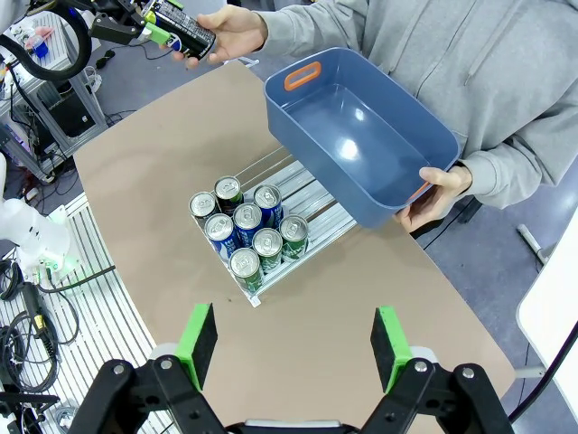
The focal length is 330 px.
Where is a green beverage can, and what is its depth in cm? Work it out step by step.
Position in the image: (293, 228)
Edges: (283, 238), (307, 238)
Size in the image = 307 - 283 = 24 px
Real size ~ 4.2 cm
Depth = focal length * real size / size in the image = 330 * 4.2 / 24 = 57.8 cm
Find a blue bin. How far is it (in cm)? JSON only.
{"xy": [359, 133], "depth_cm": 53.8}
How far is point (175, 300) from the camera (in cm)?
65.2
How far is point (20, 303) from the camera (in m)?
0.749
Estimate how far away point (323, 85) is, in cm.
56.1
